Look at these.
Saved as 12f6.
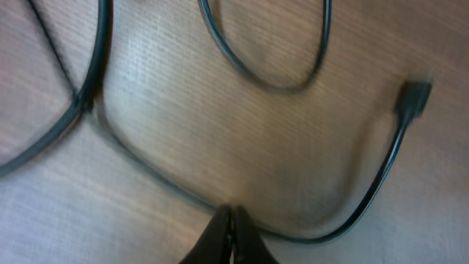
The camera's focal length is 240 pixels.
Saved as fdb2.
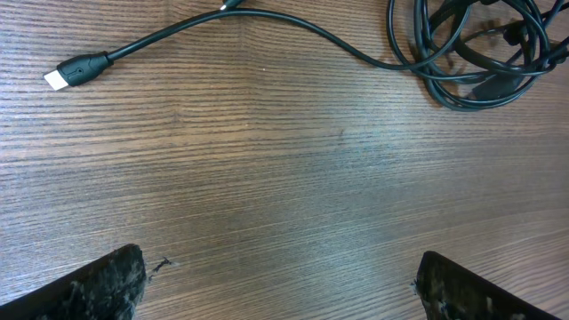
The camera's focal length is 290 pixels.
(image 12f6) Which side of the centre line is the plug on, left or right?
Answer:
right
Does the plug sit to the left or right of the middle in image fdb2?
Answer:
left
